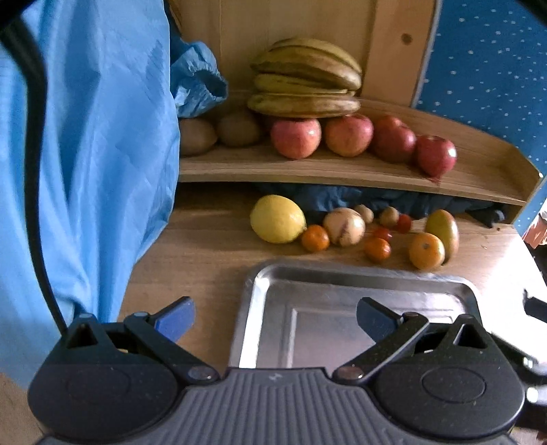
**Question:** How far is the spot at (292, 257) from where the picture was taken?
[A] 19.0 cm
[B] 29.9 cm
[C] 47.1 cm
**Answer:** [B]

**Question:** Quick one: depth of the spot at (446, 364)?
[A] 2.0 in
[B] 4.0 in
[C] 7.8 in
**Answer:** [A]

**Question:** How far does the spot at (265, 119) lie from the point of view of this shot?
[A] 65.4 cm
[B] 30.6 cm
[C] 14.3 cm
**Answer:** [B]

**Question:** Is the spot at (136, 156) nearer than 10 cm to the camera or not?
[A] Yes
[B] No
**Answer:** [B]

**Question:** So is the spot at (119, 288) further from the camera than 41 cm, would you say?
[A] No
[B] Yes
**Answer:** [A]

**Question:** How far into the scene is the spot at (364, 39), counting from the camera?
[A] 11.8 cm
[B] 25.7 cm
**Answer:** [B]

